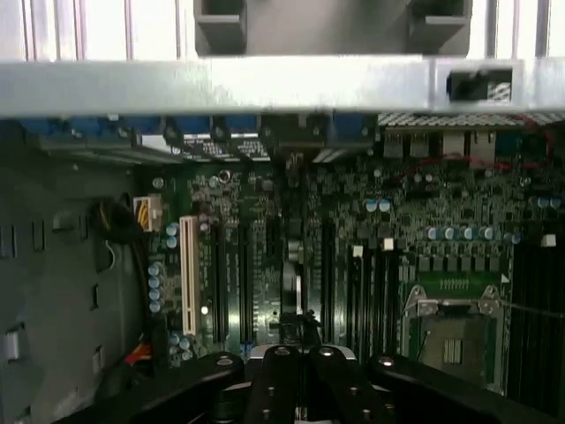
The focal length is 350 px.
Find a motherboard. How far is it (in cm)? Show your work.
Location: (387, 240)
Edge pixels: (148, 249), (514, 261)
Span in the image = √((514 − 148)² + (261 − 249)²) = 366 px
Real span ≈ 27.4 cm
Distance = focal length × real span ÷ span in the image = 350 × 27.4 ÷ 366 = 26.2 cm
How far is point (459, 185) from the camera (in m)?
0.253
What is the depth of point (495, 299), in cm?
25.9
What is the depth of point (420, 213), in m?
0.256
